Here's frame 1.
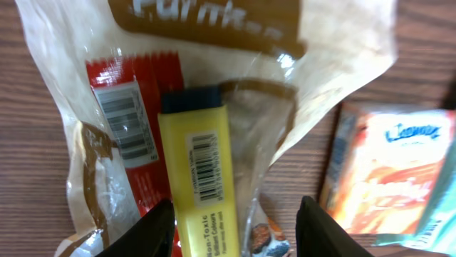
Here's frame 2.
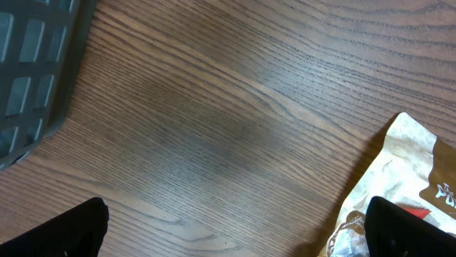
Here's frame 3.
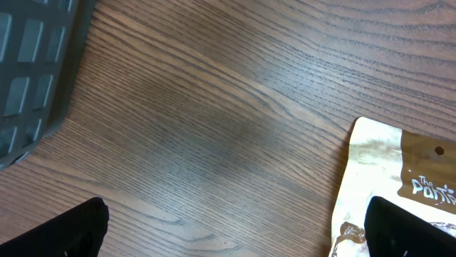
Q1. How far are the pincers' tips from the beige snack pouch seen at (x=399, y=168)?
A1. 8.2 in.

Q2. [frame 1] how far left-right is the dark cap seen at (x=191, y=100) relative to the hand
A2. Left: 0.5 in.

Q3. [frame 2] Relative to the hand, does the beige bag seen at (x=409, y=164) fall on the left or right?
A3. Right.

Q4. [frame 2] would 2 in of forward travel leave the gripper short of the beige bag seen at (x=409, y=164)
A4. Yep.

